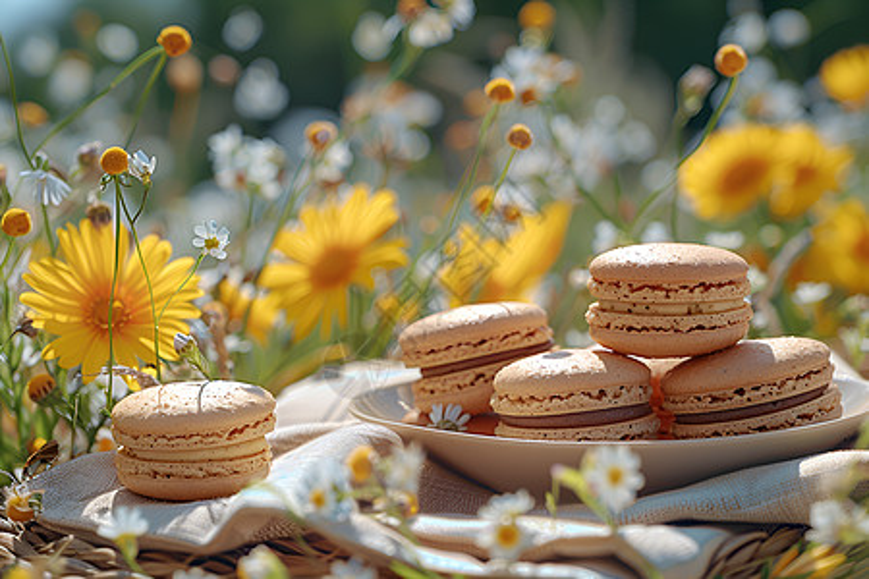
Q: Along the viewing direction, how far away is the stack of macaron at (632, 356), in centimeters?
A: 45.0 centimeters
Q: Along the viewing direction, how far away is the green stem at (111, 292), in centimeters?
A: 43.6 centimeters
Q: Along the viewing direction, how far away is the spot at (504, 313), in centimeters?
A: 44.9 centimeters
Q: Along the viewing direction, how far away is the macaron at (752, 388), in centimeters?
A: 41.6 centimeters
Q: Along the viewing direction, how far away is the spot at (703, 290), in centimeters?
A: 42.2 centimeters
